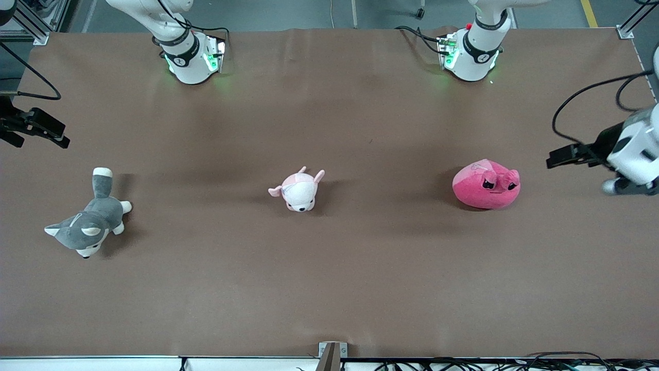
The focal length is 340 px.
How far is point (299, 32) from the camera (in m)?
1.355
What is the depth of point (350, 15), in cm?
240.5
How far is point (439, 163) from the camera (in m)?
1.163
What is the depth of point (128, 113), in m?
1.254
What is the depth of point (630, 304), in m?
0.986
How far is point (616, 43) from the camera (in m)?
1.341
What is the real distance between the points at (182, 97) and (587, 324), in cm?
151.6
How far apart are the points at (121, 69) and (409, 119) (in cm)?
111.9
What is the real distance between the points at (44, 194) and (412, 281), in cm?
124.3
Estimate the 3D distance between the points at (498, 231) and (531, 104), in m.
0.514
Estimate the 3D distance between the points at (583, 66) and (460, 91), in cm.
49.8
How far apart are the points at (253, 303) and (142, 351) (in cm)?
33.0
